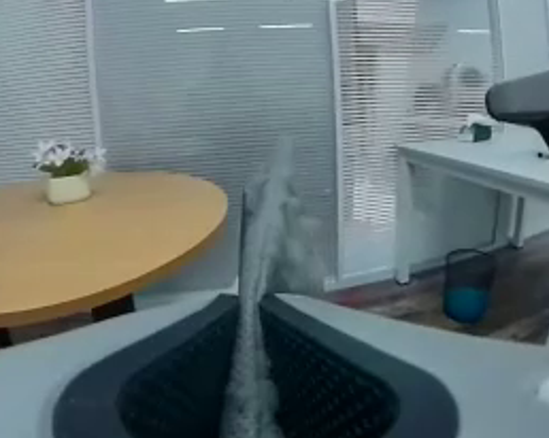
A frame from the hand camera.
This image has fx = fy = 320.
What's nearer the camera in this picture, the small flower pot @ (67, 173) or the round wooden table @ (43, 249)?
The round wooden table.
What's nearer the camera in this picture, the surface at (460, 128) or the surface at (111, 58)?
The surface at (111, 58).
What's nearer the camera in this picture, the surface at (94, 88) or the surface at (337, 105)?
The surface at (94, 88).
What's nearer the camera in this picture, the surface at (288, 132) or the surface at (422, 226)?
The surface at (288, 132).
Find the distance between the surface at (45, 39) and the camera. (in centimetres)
Roughly 102.8 centimetres.
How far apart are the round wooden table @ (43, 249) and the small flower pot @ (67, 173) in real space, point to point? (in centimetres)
Roughly 35.4 centimetres.
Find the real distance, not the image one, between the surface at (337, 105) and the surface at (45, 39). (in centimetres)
Roughly 135.7 centimetres.
